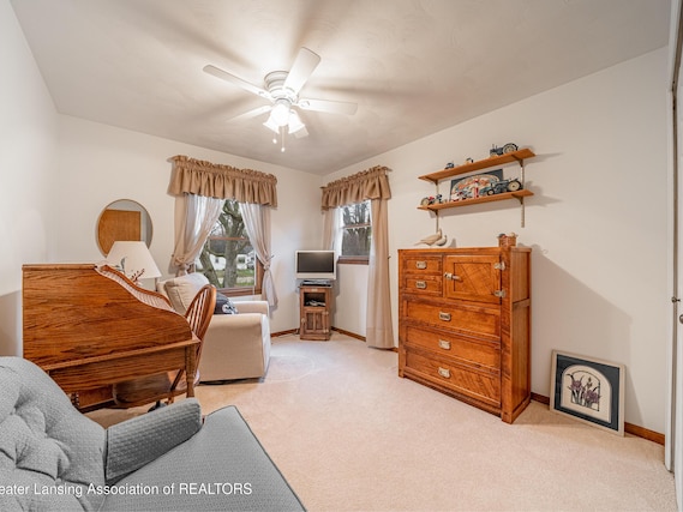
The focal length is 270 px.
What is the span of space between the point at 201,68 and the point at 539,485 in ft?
10.8

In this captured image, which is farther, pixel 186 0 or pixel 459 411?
pixel 459 411

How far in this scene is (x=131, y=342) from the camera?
1.22 meters

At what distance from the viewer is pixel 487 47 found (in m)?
1.80

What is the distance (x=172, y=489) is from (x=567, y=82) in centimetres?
337

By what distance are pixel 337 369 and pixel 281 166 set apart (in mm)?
2928

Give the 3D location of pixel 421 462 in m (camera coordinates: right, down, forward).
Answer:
(0.46, 1.20, 1.62)

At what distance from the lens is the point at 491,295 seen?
2.13 m

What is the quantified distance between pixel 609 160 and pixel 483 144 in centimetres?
92

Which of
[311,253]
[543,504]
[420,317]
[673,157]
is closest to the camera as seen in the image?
[543,504]

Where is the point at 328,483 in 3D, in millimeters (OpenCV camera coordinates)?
(-79, 1210, 1448)

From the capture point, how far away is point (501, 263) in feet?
6.82

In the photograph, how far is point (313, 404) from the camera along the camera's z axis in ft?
7.19

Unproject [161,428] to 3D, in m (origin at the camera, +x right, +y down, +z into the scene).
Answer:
(-0.70, 0.67, 1.02)

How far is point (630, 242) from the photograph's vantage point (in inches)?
78.2

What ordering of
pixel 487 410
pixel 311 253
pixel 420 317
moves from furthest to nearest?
pixel 311 253, pixel 420 317, pixel 487 410

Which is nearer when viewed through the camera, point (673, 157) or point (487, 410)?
point (673, 157)

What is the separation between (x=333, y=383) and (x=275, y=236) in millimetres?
2264

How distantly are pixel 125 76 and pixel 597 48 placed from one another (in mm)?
3274

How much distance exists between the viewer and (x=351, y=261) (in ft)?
13.4

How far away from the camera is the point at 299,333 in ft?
13.2

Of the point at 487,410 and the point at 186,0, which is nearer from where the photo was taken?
the point at 186,0

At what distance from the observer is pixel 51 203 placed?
231 centimetres
